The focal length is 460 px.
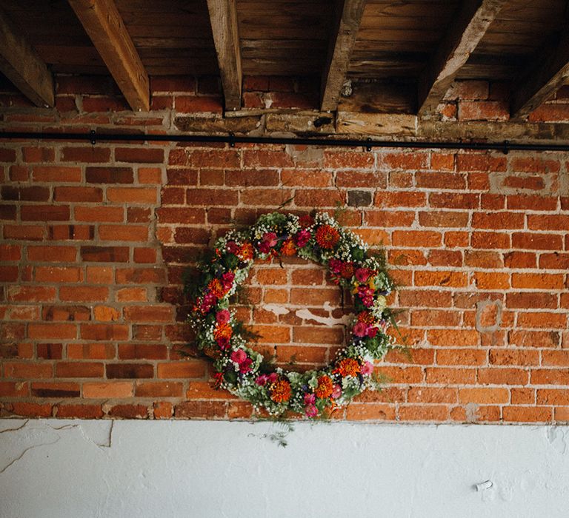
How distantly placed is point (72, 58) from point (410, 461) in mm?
2319

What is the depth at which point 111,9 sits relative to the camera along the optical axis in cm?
153

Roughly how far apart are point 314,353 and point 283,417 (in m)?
0.33

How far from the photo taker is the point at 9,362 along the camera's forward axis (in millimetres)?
2074

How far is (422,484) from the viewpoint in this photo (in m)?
2.09

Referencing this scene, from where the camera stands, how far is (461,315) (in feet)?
6.85

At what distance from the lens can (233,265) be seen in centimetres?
196

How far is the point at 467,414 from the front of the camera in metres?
2.09

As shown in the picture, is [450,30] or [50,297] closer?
[450,30]

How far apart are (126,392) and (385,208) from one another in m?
1.46

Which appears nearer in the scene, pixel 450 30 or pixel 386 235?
pixel 450 30

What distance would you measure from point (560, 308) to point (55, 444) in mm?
2396

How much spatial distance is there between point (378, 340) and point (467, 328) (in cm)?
44

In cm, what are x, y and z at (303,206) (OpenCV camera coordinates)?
(9, -24, 209)

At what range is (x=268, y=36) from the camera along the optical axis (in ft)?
5.68

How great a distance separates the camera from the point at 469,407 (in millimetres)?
2088

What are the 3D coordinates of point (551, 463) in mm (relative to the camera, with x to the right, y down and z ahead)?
(1228, 942, 2092)

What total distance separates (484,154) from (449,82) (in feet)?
1.59

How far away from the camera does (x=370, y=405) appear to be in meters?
2.09

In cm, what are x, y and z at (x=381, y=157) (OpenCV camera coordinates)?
(45, -47, 210)
